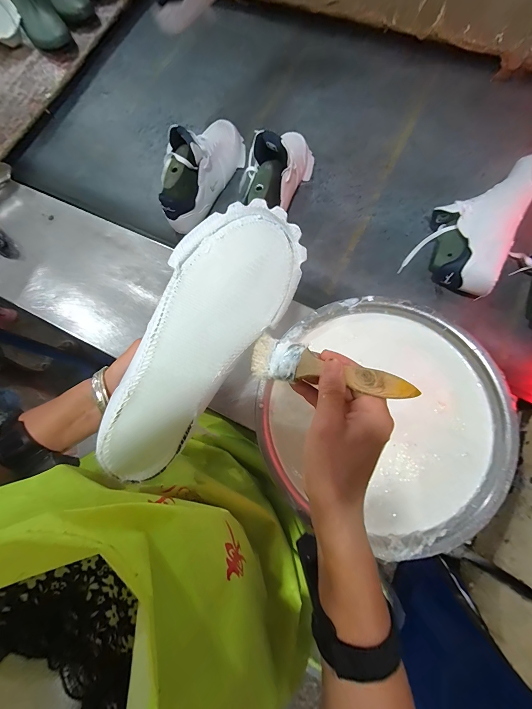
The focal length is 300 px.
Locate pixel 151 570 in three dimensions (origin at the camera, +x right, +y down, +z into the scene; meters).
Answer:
(-0.071, 0.134, 0.183)

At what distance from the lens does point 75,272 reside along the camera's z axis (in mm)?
583

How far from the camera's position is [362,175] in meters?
0.640

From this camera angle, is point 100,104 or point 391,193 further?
point 100,104

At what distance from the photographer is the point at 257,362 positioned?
28.0cm

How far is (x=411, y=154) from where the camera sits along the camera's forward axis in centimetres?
64.3

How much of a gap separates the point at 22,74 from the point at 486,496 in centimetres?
130.0

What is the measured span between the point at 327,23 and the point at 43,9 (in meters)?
0.684

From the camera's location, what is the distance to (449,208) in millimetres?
547

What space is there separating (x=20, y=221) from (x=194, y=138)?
1.490 feet

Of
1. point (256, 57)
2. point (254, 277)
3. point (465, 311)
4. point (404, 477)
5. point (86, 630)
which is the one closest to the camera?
point (86, 630)

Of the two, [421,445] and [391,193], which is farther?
[391,193]

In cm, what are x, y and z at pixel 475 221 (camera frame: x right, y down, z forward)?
(36.9, -23.4, 52.0)

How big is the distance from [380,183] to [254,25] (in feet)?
1.799

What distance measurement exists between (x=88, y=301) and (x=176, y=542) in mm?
518

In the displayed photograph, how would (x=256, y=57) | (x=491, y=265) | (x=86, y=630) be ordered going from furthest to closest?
(x=256, y=57)
(x=491, y=265)
(x=86, y=630)

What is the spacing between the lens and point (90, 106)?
747mm

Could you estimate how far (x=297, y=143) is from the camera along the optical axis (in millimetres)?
638

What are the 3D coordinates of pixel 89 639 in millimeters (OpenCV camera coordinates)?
(-95, 154, 159)

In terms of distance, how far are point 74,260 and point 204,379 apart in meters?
0.493

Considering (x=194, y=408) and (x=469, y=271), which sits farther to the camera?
(x=469, y=271)

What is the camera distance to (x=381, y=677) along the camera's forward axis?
0.668 feet

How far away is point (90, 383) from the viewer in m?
0.335
